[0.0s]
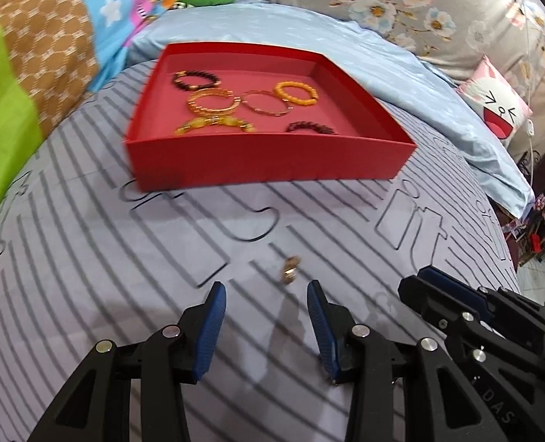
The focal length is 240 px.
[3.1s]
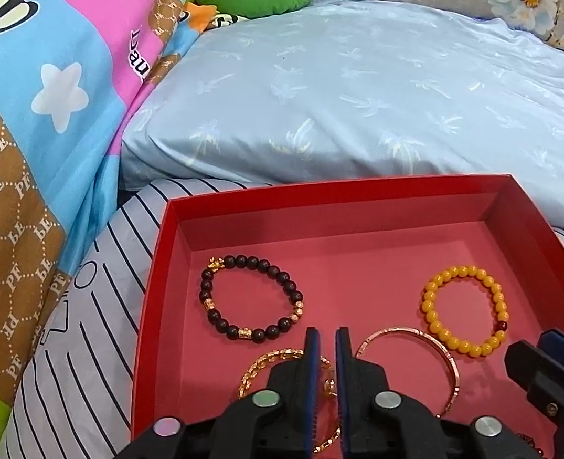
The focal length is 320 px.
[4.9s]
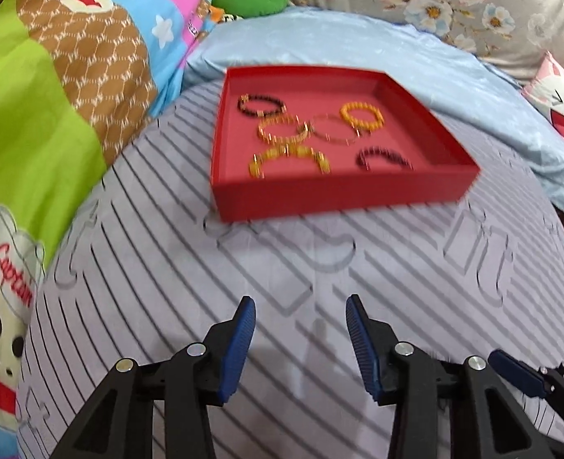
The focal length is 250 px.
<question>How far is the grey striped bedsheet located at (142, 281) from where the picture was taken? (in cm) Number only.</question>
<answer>17.0</answer>
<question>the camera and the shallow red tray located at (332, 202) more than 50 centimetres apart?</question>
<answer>No</answer>
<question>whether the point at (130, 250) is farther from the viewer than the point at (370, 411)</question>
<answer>Yes</answer>
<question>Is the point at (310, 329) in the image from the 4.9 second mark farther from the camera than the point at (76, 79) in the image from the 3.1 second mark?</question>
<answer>No</answer>
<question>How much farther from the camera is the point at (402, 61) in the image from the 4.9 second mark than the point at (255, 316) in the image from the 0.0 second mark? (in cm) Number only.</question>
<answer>29.6</answer>
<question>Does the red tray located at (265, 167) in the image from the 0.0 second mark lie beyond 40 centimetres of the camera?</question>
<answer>No</answer>
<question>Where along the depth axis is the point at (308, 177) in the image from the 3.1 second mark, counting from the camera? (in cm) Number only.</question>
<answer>25.7</answer>
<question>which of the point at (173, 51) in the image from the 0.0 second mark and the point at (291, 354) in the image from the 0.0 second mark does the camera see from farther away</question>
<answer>point at (173, 51) in the image from the 0.0 second mark</answer>
